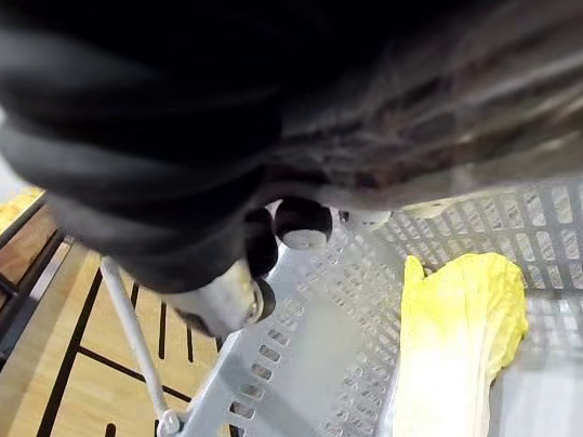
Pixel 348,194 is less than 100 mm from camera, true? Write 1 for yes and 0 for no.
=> 1
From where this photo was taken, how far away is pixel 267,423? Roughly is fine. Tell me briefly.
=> The distance from the camera to pixel 267,423 is 199 mm.
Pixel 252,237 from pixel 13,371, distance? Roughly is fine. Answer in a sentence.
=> The actual distance between pixel 252,237 and pixel 13,371 is close to 533 mm.
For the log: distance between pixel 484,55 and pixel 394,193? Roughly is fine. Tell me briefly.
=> From pixel 484,55 to pixel 394,193 it is 30 mm.
